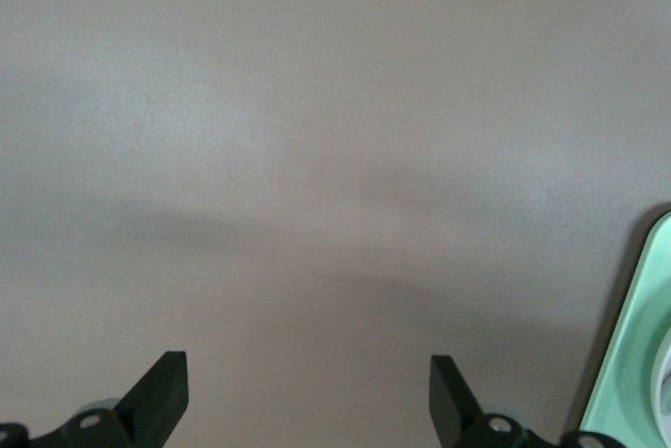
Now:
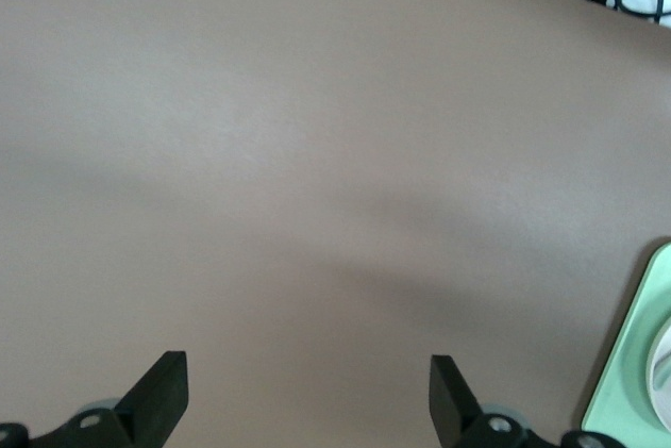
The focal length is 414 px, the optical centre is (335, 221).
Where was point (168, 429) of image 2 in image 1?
on the gripper
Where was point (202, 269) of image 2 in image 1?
[29, 293]
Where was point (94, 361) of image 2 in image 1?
out of view
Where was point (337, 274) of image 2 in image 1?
[212, 286]
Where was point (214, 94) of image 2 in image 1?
[6, 47]
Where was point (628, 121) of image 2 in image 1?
[605, 41]
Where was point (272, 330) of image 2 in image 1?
[135, 366]
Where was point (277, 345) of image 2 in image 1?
hidden
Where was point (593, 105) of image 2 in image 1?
[552, 22]
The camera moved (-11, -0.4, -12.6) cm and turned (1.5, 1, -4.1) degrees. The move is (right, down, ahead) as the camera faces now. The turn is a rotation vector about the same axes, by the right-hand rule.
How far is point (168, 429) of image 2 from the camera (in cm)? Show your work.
Same point in image 1: it moves with the camera, so can't triangulate
Depth ≈ 13.5 cm
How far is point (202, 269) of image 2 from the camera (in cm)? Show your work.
Same point in image 1: (29, 293)
Lens distortion: small
With the camera's turn undone = (29, 293) rotated by (-1.5, -1, 4.1) degrees = (11, 282)
Parallax in x = 11 - 202 = -191 px
Pixels from centre = 11 - 335 = -324 px
Depth = (focal length · move right - pixels from centre · move ahead) / parallax = (414 · (-11) - (-324) · (-12.6)) / (-191) = (-4554 - 4082.4) / (-191) = -8636.4 / (-191) = 45.2 cm
